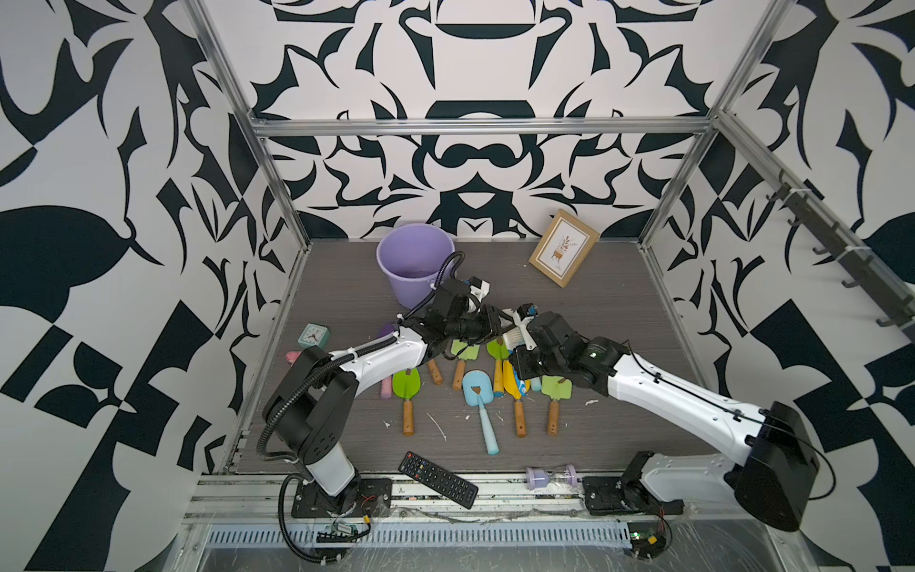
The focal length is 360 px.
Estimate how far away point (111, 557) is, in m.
0.574
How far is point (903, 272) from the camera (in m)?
0.559
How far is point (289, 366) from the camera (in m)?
0.931
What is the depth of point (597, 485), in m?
0.768
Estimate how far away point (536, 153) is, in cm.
102.8
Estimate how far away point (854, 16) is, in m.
0.617
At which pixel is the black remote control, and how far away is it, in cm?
(444, 482), 75.8 cm
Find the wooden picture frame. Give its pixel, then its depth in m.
(567, 243), 1.083 m
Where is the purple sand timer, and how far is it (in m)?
(535, 478), 0.749 m
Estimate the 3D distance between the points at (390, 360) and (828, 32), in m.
0.970
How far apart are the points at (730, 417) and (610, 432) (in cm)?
43.9
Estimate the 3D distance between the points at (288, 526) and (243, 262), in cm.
62.2
